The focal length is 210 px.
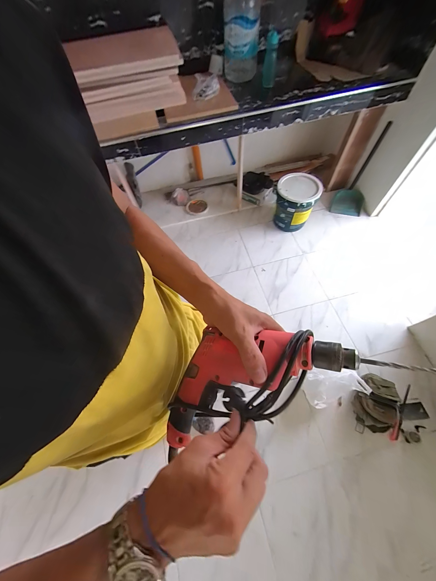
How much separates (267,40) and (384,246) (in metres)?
1.542

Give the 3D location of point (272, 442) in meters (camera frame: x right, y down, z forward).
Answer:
(0.271, 0.752, 1.054)

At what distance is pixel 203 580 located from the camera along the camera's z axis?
877 millimetres

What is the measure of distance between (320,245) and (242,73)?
3.878 feet

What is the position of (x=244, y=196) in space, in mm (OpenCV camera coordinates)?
(223, -795, 1792)

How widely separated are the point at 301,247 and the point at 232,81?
3.767 ft

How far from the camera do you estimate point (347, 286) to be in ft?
4.640

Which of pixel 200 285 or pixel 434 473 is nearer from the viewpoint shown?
pixel 200 285

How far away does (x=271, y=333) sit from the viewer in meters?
0.287

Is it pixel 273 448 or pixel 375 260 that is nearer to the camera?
pixel 273 448

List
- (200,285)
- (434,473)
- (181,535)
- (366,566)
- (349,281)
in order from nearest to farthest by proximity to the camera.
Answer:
(181,535) < (200,285) < (366,566) < (434,473) < (349,281)

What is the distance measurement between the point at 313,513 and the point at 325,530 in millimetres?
60

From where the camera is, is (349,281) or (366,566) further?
(349,281)

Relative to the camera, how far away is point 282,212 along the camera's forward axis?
59.24 inches

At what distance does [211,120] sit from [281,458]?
174.0 cm

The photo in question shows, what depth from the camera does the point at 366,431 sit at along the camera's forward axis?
1020 mm

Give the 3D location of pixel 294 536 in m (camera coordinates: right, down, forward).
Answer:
(0.311, 1.008, 0.871)

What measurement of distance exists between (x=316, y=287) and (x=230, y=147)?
1362 mm

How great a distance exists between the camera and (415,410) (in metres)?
1.051

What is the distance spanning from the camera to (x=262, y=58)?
4.668 ft

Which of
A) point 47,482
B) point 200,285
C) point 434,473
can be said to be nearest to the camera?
point 200,285

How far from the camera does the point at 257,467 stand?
0.210m

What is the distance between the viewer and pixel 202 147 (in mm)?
1830
